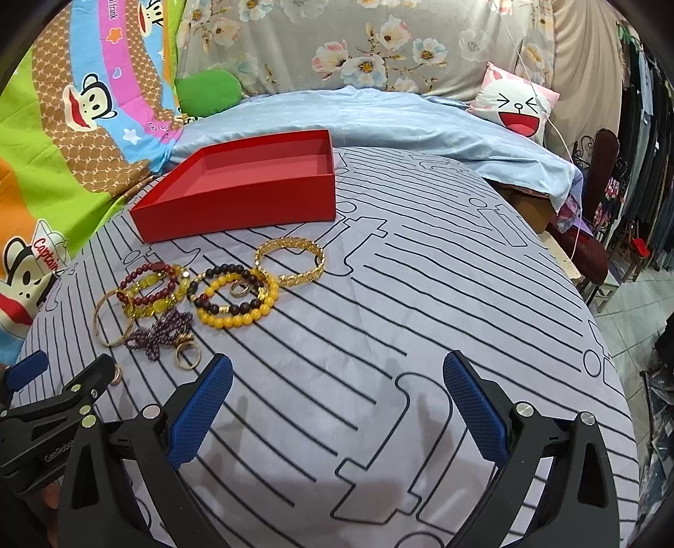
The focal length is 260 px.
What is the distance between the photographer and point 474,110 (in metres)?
0.862

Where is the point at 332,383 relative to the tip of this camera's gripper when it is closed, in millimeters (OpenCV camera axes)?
(-4, 22, 16)

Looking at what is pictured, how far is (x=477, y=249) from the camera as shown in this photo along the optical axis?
22.6cm

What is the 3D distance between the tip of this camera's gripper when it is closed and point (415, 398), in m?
0.052

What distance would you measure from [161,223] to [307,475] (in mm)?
280

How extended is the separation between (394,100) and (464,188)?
85.6 centimetres

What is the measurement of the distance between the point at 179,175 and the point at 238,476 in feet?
1.307

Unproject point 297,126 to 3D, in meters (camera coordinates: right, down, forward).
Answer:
(-0.091, -0.351, 0.504)

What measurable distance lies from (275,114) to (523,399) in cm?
83.6

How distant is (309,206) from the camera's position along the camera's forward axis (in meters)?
0.245

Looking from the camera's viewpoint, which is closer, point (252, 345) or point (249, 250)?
point (252, 345)

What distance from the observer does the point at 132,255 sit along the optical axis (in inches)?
9.56

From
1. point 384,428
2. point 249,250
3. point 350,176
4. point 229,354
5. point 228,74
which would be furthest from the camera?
point 228,74

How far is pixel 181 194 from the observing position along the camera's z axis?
339 mm

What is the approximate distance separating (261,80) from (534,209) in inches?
51.36

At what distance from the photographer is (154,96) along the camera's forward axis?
521 millimetres

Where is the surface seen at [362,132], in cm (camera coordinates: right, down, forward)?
(5.2, -33.2, 50.7)

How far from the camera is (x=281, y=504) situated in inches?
3.65

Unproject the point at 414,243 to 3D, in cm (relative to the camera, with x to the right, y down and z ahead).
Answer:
(7.1, -3.7, 23.5)

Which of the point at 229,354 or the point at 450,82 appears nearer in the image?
the point at 229,354

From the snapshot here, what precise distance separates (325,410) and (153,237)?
0.899 feet

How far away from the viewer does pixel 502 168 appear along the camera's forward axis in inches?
19.69

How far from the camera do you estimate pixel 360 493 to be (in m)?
0.098

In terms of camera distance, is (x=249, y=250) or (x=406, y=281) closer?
(x=406, y=281)

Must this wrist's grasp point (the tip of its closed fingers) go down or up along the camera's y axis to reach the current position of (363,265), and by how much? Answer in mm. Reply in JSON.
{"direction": "up", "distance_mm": 51}

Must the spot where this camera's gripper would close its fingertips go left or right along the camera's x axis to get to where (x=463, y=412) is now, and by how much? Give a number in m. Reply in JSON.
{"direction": "right", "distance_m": 0.049}

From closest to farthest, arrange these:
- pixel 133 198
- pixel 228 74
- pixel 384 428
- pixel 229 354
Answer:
pixel 384 428 < pixel 229 354 < pixel 133 198 < pixel 228 74
